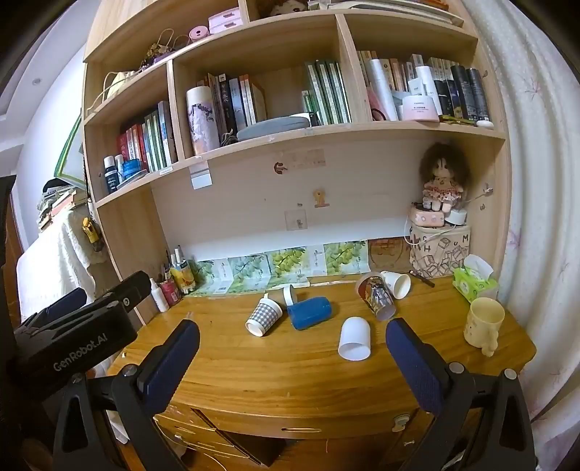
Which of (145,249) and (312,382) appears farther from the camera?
(145,249)

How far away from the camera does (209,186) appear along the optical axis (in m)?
0.724

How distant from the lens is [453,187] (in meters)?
0.522

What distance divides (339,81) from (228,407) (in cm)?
77.3

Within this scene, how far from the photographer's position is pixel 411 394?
308 mm

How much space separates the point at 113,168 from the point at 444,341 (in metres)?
1.037

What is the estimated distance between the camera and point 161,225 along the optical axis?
2.629 feet

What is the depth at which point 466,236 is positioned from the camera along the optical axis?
0.546 metres

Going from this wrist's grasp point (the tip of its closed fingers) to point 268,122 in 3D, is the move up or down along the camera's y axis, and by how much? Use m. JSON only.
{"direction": "up", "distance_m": 0.310}

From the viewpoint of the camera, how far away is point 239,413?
0.340 m

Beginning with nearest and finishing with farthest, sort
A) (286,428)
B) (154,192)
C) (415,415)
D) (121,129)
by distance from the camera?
(415,415) < (286,428) < (121,129) < (154,192)

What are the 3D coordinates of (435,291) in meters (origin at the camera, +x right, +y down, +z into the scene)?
(0.420, 0.107, 0.560)

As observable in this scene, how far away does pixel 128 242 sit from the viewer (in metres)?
0.617

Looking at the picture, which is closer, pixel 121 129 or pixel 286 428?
pixel 286 428

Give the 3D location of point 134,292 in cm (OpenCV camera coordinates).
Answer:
(-9.9, 2.3, 11.3)

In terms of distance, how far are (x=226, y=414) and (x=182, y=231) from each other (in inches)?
26.98

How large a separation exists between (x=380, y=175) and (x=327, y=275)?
384 mm

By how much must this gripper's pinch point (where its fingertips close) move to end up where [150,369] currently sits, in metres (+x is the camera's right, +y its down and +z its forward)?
(-0.057, 0.008, -0.063)

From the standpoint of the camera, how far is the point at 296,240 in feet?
2.540

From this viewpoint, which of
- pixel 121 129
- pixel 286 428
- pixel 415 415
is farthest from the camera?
pixel 121 129

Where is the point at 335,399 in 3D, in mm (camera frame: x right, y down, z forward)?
(77, 264, 344)

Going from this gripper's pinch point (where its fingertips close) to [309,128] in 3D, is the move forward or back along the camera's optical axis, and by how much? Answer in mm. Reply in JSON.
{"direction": "forward", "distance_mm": 234}

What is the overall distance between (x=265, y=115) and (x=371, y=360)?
701 millimetres

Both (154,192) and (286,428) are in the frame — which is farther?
(154,192)

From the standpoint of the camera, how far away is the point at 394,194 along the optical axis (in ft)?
2.200

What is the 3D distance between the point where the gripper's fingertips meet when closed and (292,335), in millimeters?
434

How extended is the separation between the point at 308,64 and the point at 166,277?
81.4 cm
